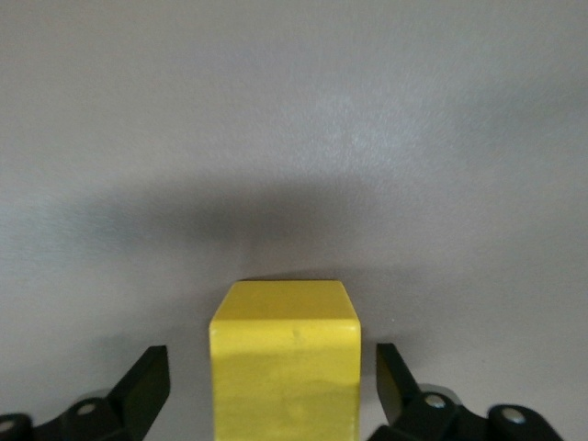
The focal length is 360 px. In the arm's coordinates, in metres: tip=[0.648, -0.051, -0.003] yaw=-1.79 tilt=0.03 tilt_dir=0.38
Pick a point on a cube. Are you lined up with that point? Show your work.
Cube: at (284, 364)
Where the gripper would land: (272, 351)
Error right in the picture ≈ 0.007 m
Error up in the picture ≈ 0.017 m, ignoring height (the point only appears below the landing spot because of the viewpoint)
Picture right, in the arm's axes = (cos(yaw), sin(yaw)) = (cos(-1.79), sin(-1.79)) = (-0.217, -0.976)
Picture up, in the arm's axes = (-sin(yaw), cos(yaw)) = (0.976, -0.217)
Move = error right * picture right + error up * picture up = 0.007 * (-0.217, -0.976) + 0.017 * (0.976, -0.217) = (0.015, -0.011) m
New position = tip + move = (0.648, -0.051) + (0.015, -0.011) = (0.663, -0.062) m
Distance to move = sqrt(0.015^2 + (-0.011)^2) = 0.019 m
Lined up (within 0.02 m)? 0.019 < 0.02, so yes
